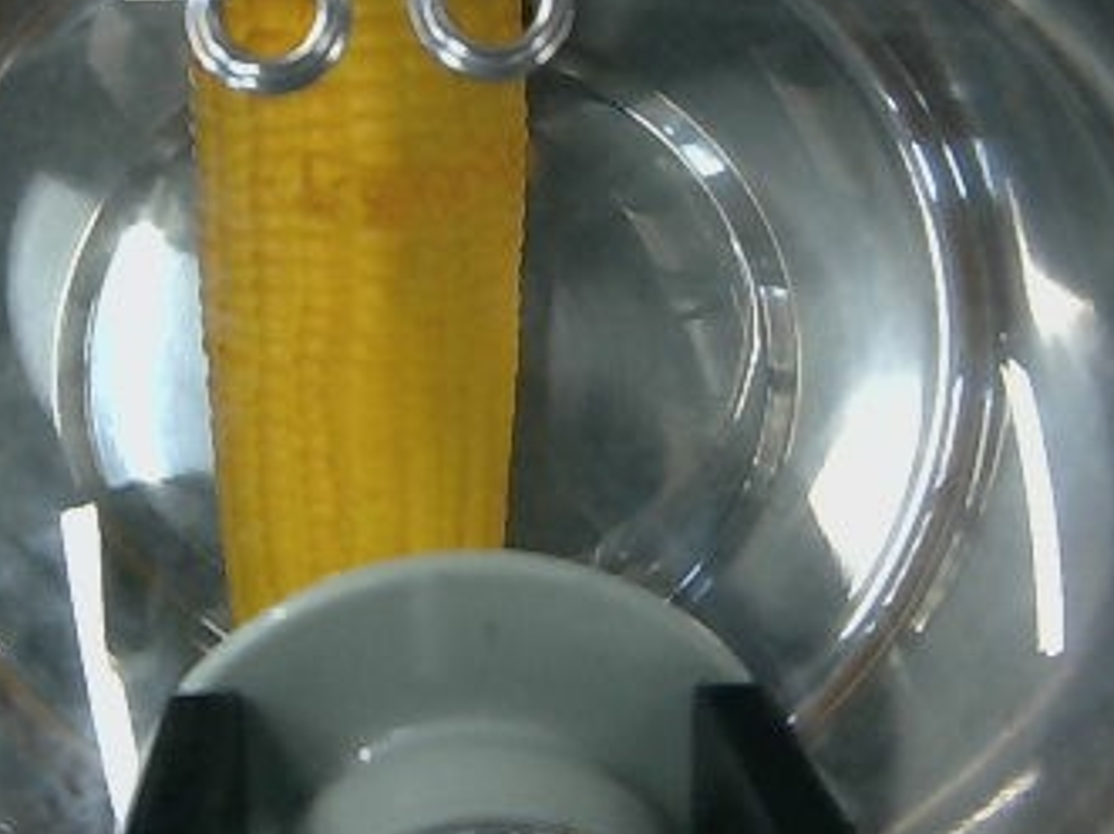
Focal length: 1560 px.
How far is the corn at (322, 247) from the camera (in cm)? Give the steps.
Real size ~ 4.7 cm
Edge pixels: (203, 254), (519, 236)
Size in the image = sqrt((519 - 203)**2 + (254 - 236)**2) = 317 px
Distance from the camera = focal length * real size / size in the image = 1560 * 4.7 / 317 = 23.1 cm
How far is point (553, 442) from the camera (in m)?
0.295
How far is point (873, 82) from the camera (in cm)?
24.2
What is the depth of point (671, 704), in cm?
15.0
